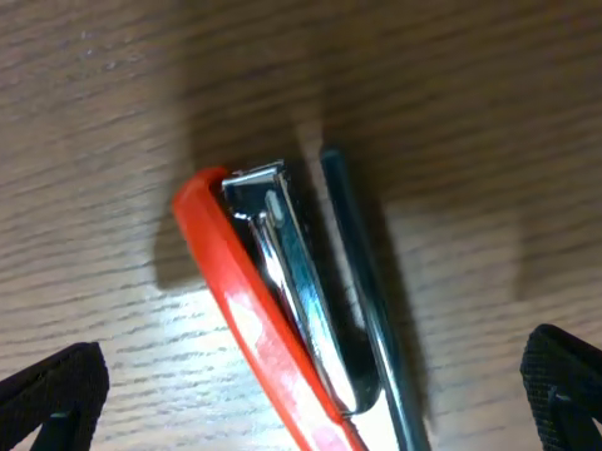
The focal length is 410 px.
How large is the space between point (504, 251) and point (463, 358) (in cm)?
3.5

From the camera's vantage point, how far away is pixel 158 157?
4.14 inches

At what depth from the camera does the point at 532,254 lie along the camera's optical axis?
0.104m

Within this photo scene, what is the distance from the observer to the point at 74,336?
0.127 metres

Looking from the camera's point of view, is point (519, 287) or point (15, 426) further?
point (519, 287)

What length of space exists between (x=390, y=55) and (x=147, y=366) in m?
0.115

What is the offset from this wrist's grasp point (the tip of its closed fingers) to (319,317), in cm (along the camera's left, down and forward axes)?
(-0.4, -1.3, 0.1)

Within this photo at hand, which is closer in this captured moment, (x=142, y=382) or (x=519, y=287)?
(x=519, y=287)

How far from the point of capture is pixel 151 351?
0.415 feet

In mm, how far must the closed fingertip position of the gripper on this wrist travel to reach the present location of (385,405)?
44

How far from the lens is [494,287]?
10.8 cm

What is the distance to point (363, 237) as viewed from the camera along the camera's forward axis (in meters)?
0.099

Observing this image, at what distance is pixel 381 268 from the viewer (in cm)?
11.0

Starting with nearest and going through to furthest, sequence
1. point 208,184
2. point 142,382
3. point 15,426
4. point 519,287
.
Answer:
point 15,426 → point 208,184 → point 519,287 → point 142,382

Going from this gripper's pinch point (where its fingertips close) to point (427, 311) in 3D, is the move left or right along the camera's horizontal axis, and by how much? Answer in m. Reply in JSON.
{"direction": "right", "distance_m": 0.035}

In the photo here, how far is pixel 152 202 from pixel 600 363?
0.349 feet

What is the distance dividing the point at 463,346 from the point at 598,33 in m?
0.084

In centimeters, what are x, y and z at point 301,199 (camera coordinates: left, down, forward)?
(0.0, -0.7, 10.5)

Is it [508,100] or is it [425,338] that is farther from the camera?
[425,338]

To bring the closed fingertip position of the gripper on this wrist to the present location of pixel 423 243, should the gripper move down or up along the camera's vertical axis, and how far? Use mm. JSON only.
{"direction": "up", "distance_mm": 30}

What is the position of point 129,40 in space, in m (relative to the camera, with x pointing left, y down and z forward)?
(0.041, -0.044, 0.096)

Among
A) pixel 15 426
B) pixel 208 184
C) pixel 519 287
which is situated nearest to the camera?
pixel 15 426

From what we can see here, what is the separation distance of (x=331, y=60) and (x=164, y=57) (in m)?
0.040

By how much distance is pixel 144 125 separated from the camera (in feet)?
0.337

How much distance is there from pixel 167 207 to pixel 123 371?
2.35 inches

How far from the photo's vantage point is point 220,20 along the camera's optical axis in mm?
93

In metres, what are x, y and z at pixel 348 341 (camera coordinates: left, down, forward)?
(-0.014, 0.034, 0.118)
